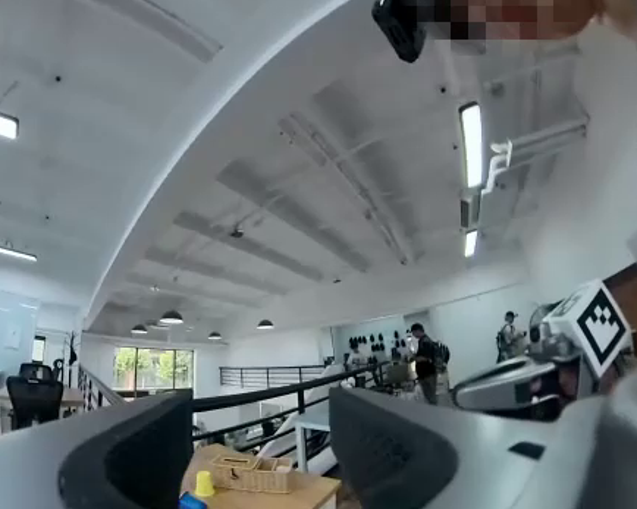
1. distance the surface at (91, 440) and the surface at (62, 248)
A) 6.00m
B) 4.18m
A
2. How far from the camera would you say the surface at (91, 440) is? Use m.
0.02m.
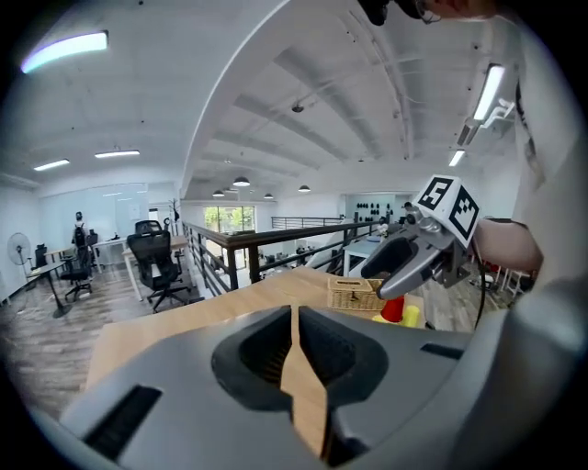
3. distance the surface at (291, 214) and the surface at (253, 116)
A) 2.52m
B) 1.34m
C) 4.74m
C
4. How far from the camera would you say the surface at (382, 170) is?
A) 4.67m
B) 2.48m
A
